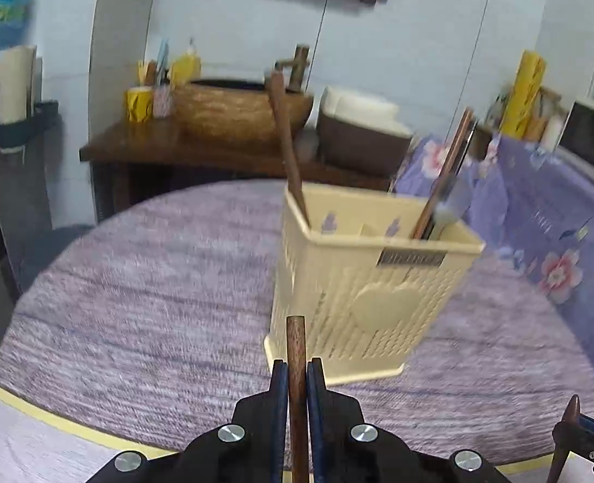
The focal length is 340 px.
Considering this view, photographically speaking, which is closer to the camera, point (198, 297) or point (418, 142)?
point (198, 297)

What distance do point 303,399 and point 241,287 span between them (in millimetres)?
267

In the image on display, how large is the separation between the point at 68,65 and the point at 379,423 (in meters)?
0.97

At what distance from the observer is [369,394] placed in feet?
0.90

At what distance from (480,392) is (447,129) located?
118.6cm

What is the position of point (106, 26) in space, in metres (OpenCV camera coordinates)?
(-0.495, -0.591, 0.645)

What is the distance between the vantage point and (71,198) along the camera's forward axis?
0.82 meters

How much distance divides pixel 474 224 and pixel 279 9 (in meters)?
0.92

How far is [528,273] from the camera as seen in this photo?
31.25 inches

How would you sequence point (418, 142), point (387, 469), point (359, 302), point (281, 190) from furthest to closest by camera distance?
point (418, 142) > point (281, 190) > point (359, 302) > point (387, 469)

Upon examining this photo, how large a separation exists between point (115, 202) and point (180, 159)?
0.23 metres

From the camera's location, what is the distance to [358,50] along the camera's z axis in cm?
104.1

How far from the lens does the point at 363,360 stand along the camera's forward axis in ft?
0.90

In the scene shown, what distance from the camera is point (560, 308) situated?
2.092ft

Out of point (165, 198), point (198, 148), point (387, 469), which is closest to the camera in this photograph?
point (387, 469)

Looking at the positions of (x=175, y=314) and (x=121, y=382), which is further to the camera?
(x=175, y=314)

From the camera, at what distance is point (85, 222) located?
862mm

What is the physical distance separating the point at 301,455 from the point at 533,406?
339 millimetres

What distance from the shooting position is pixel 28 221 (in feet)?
2.32

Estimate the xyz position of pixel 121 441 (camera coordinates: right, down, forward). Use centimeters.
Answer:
(-13.3, 14.5, 19.2)

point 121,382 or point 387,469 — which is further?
point 121,382

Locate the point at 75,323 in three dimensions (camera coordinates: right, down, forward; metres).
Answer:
(-0.220, 0.074, 0.271)

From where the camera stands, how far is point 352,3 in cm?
94.2
